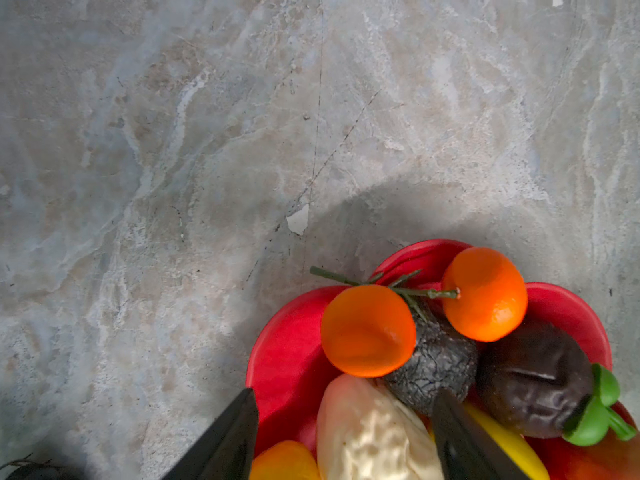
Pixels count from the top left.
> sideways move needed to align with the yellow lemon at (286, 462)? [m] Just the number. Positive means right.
-0.032
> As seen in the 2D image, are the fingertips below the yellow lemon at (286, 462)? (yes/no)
no
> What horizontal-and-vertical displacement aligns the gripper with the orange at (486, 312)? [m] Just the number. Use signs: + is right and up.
[0.065, 0.007]
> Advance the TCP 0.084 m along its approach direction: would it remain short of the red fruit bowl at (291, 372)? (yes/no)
no
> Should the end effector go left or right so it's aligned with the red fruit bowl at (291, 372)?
left
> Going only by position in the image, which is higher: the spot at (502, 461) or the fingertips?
the fingertips
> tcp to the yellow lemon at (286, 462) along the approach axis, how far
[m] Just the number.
0.019
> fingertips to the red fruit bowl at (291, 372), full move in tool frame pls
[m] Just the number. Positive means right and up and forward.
[-0.031, -0.046, 0.047]
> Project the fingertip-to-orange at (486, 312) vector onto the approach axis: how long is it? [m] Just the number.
0.034
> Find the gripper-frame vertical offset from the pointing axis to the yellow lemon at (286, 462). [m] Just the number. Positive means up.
-0.078
